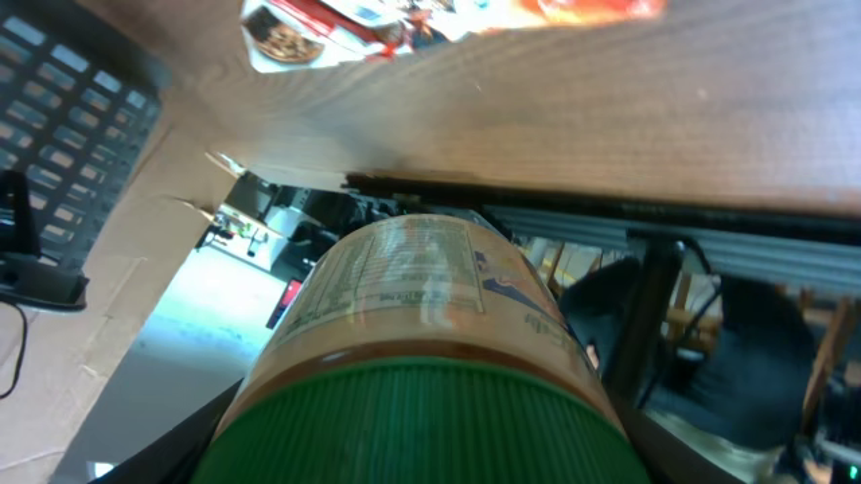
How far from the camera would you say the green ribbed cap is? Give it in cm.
5.6
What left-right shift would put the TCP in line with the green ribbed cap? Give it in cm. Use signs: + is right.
-0.3
